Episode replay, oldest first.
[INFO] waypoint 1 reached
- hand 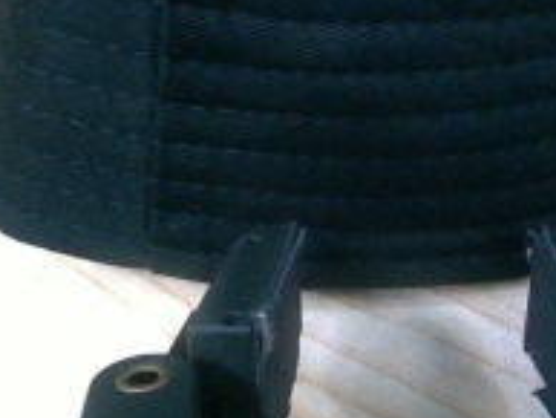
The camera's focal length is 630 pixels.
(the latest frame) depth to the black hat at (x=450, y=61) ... 11.0 cm
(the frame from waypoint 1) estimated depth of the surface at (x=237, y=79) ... 11.0 cm
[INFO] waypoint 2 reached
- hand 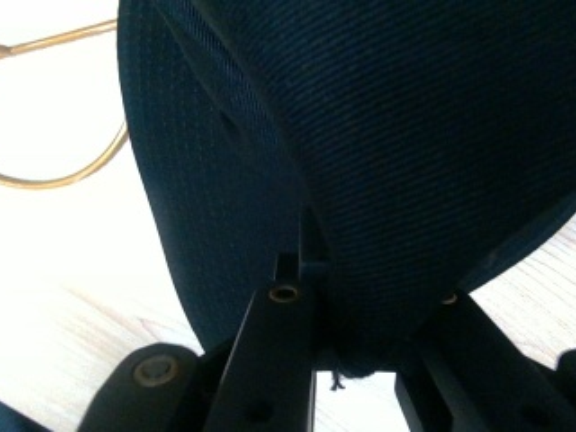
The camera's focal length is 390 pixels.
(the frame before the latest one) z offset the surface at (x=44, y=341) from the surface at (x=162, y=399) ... 6.4 cm
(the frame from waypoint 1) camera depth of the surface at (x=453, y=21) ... 10.8 cm
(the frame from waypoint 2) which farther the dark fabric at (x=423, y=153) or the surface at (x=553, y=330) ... The surface at (x=553, y=330)
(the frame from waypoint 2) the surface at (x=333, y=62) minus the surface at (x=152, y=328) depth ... -19.5 cm
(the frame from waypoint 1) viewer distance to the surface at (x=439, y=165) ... 11.6 cm
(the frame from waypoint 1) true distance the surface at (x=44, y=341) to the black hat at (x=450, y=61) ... 9.6 cm
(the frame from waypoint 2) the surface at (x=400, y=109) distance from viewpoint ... 6.7 cm
